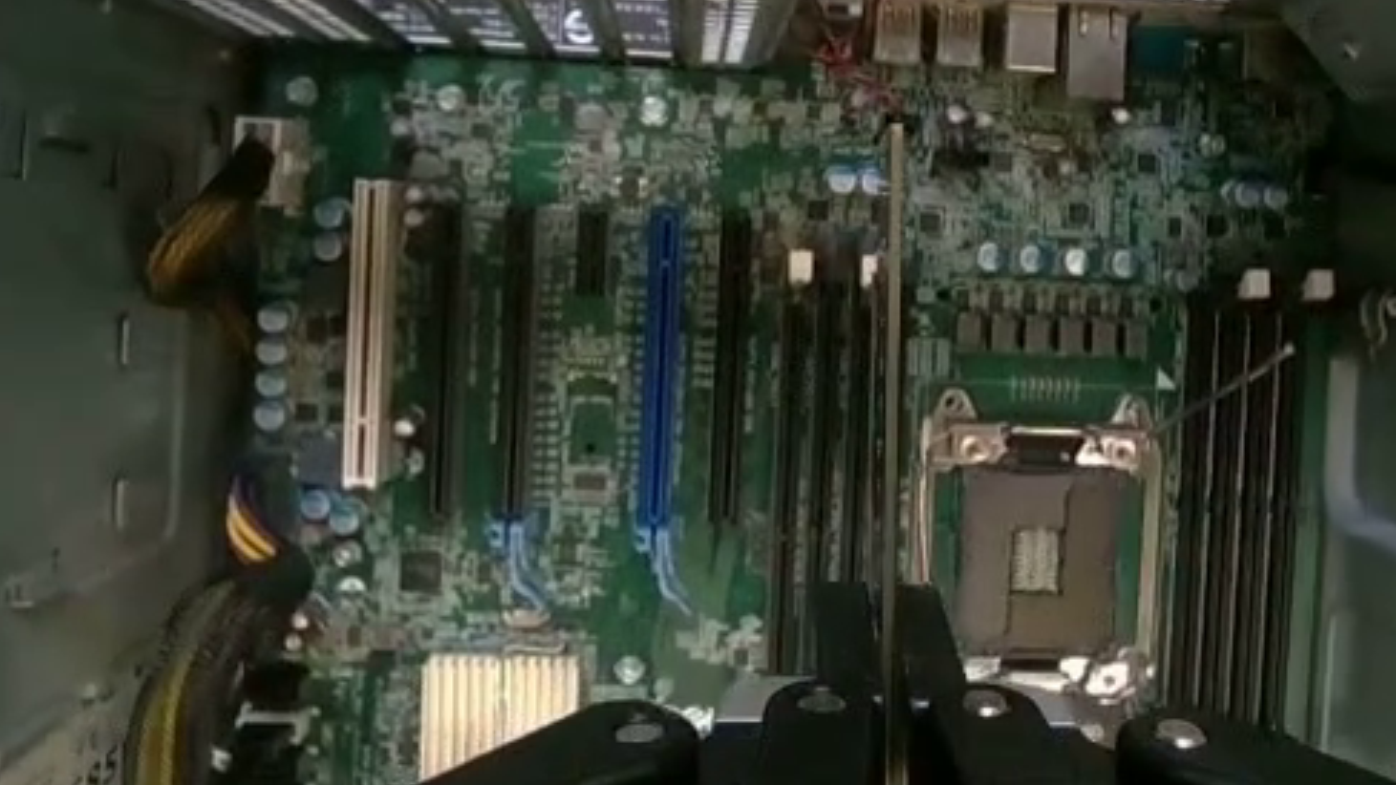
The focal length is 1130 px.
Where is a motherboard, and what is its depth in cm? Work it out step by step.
Pixel: (574, 434)
Edges: (249, 437), (1184, 408)
Apparent size = sqrt((1184 - 249)^2 + (437 - 408)^2) = 935 px
Real size: about 27.7 cm
Distance = focal length * real size / apparent size = 1130 * 27.7 / 935 = 33.5 cm
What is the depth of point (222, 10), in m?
0.272
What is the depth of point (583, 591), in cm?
33.0
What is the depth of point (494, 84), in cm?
32.6
